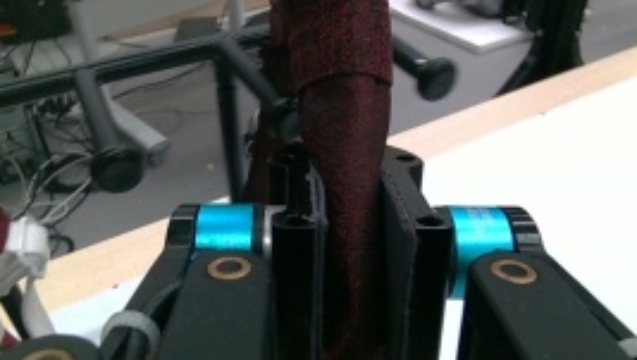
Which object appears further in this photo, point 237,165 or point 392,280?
point 237,165

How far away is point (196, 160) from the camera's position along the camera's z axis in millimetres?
1571

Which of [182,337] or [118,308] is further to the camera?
[118,308]

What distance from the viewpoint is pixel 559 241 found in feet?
1.177

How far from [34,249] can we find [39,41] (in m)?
2.647

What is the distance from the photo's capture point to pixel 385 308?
8.9 cm

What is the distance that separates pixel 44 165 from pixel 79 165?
10.1 cm

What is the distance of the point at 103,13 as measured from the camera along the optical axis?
159.4cm

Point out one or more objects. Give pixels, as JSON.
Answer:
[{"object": "dark red tie", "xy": [335, 58]}]

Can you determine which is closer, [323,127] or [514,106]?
[323,127]

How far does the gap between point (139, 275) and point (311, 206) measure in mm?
308

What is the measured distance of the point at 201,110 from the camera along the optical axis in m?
1.817

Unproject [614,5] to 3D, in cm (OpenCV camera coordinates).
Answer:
(148.8, -88.0, 264.9)

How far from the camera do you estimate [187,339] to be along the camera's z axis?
0.054 meters

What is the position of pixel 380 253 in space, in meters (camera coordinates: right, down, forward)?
(0.010, 0.012, 0.089)

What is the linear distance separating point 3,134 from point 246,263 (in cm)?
158.7

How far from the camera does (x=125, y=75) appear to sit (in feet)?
0.502

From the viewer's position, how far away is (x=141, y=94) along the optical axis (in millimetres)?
1928
